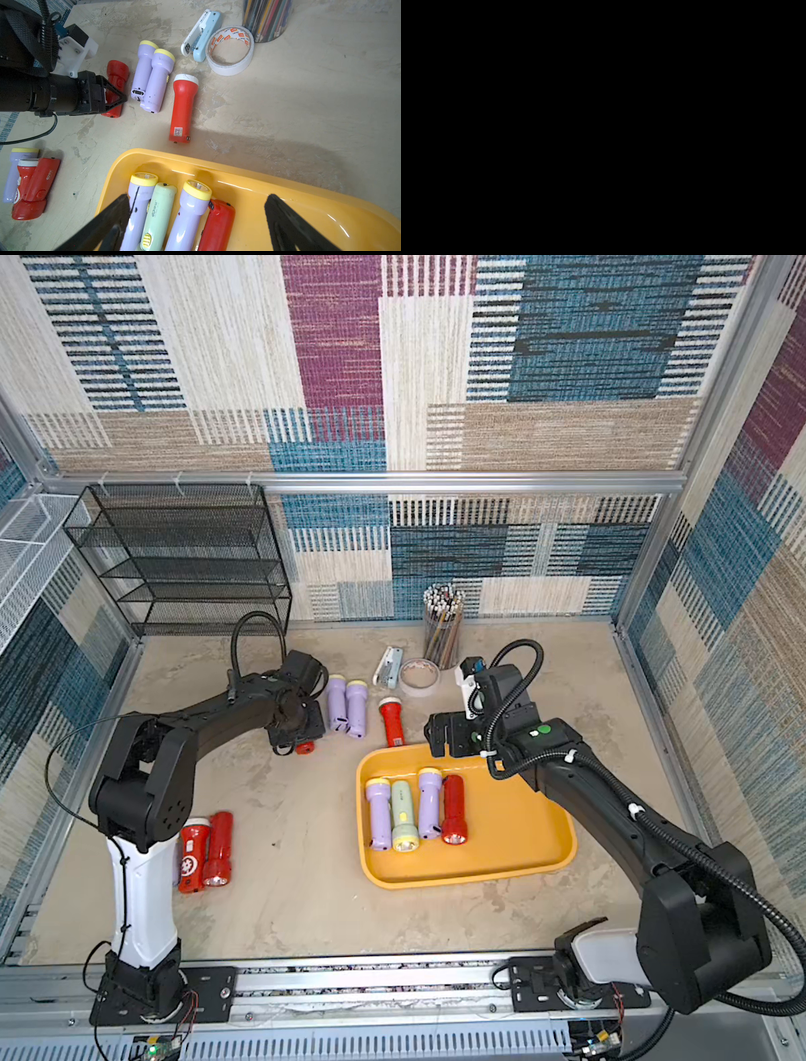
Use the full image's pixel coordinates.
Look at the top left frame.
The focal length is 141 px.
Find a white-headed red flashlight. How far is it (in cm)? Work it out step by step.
Position in the image: (184, 103)
Edges: (181, 142), (186, 74)
Size in pixels = sqrt((186 - 181)^2 + (142 - 74)^2) = 68 px
Actual size: about 11.4 cm
Depth = focal length * actual size / size in pixels = 141 * 11.4 / 68 = 23.6 cm
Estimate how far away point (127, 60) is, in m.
0.377
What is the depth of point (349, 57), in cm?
22.9
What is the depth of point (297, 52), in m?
0.254
